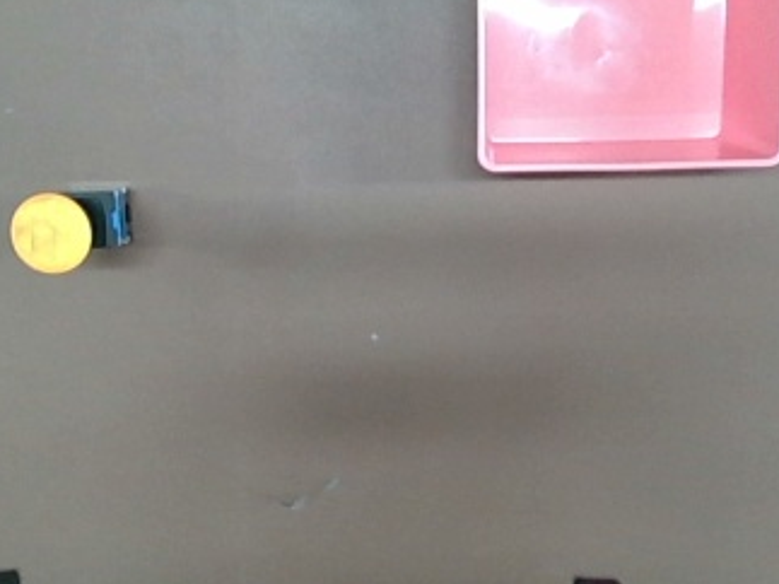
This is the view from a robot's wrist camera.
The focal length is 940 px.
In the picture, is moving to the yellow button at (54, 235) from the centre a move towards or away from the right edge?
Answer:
away from
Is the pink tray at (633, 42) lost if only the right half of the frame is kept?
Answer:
no
